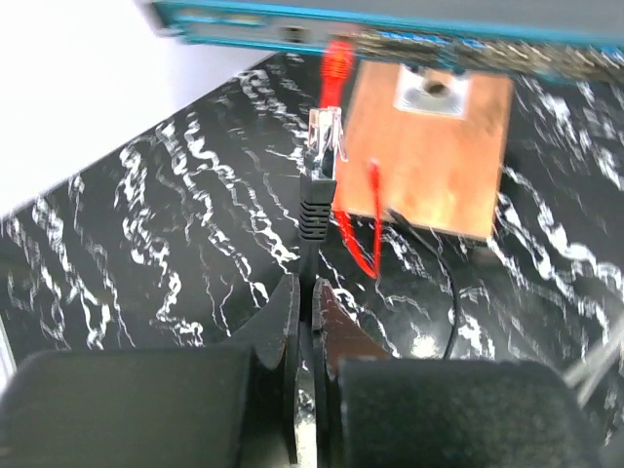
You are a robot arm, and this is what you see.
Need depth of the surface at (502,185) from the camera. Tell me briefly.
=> The surface at (502,185) is at a depth of 51.9 cm.
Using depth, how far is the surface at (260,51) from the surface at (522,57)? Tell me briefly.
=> Measured point to point, the surface at (260,51) and the surface at (522,57) are 48.8 cm apart.
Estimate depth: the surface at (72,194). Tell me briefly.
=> The camera sees the surface at (72,194) at a depth of 60.4 cm.
